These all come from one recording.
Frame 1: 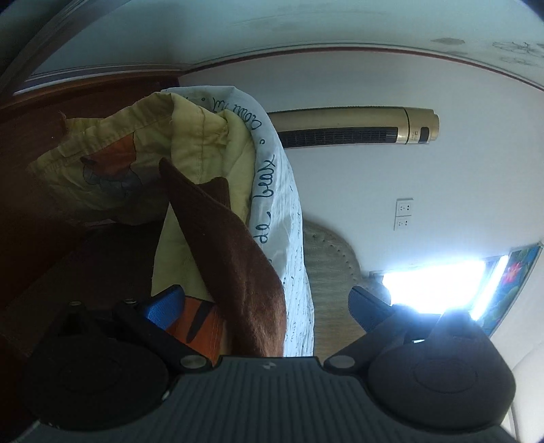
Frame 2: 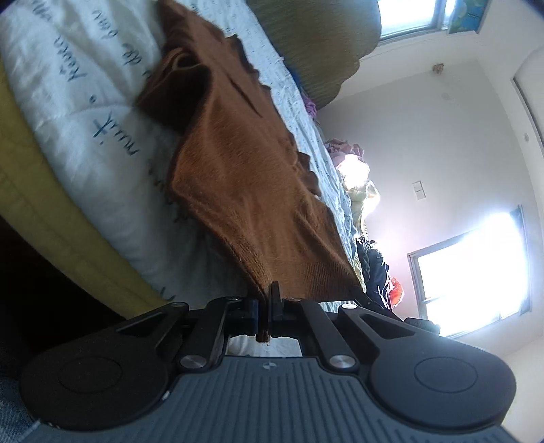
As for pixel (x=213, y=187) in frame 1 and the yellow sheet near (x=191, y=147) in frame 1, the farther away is the yellow sheet near (x=191, y=147) in frame 1.
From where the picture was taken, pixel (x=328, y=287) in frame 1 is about 134.6 centimetres away.
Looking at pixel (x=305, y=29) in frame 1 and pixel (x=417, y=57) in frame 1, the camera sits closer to pixel (x=305, y=29) in frame 1.
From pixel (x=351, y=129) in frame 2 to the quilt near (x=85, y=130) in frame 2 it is 265.8 centimetres.
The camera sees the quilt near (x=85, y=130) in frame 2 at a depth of 10.5 centimetres.
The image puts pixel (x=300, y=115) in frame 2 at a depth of 78.1 centimetres.
